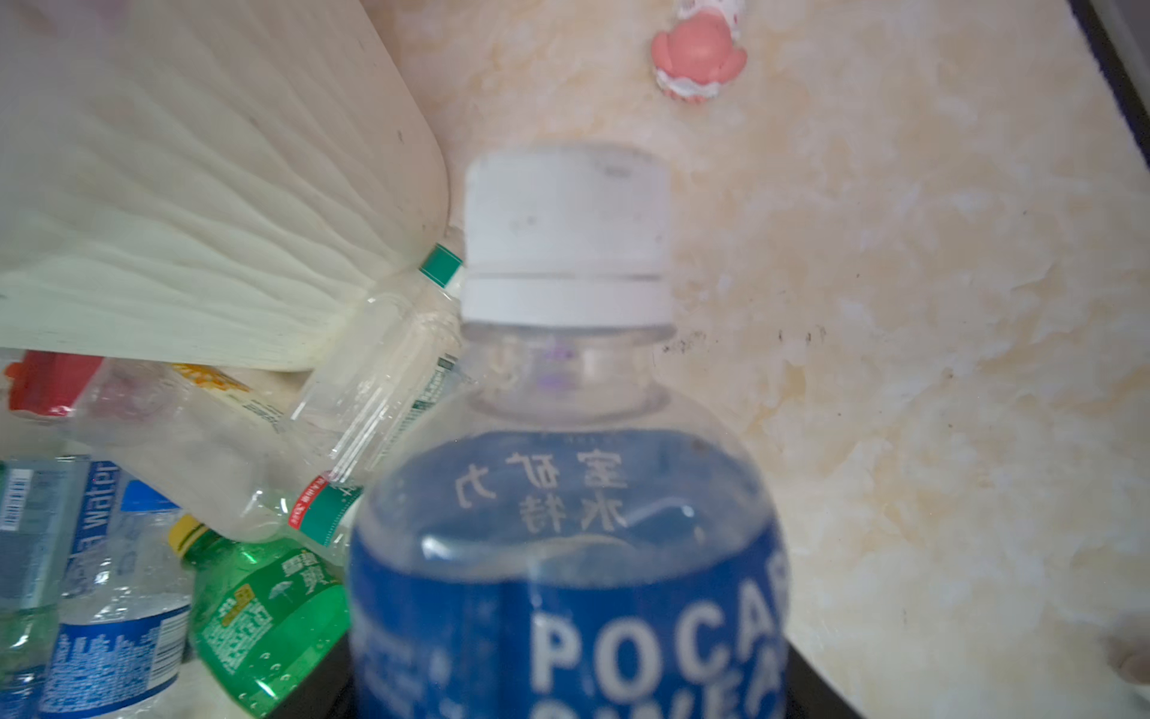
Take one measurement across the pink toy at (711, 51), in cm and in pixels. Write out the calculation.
Real span ≈ 5.9 cm
Edge pixels: (651, 51), (745, 51)
Span in the image = 745 − 651 = 94 px
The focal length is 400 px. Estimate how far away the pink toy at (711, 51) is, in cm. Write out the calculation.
Distance from the camera = focal length × real span ÷ span in the image = 400 × 5.9 ÷ 94 = 25.1 cm
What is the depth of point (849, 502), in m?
0.220
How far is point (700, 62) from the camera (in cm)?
25.3
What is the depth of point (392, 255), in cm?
23.7
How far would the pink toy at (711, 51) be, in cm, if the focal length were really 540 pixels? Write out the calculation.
Distance from the camera = focal length × real span ÷ span in the image = 540 × 5.9 ÷ 94 = 33.9 cm
